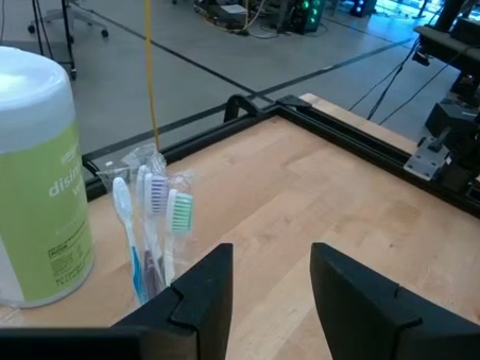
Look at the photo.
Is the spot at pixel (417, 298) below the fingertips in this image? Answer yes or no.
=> yes
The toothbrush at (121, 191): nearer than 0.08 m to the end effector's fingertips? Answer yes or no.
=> no
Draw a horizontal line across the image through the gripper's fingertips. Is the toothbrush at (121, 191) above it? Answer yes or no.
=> yes
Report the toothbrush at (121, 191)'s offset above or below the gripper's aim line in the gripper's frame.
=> 0.030 m down
